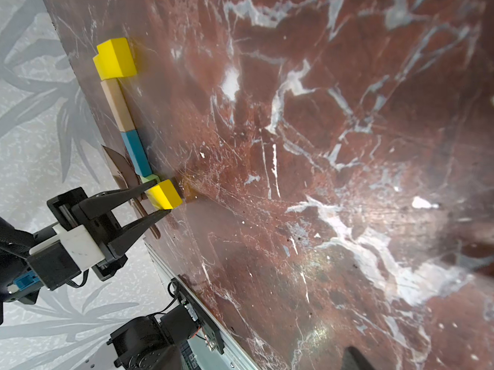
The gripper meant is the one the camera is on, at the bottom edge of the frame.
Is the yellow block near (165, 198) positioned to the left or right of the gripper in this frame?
left

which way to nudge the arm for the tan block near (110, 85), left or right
left

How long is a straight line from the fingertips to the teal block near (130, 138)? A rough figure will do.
about 0.33 m

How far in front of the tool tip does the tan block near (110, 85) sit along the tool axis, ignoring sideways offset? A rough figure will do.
about 0.28 m

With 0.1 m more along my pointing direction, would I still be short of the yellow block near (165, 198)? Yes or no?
yes

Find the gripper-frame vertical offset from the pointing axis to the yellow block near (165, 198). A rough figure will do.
down by 0.03 m

